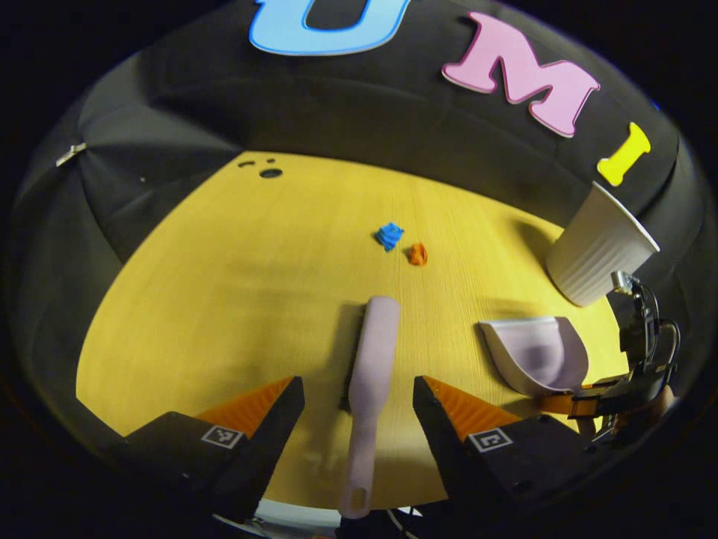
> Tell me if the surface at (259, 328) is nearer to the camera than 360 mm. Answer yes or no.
Yes
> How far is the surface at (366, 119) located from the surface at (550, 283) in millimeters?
569
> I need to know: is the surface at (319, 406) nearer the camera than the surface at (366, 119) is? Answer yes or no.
Yes
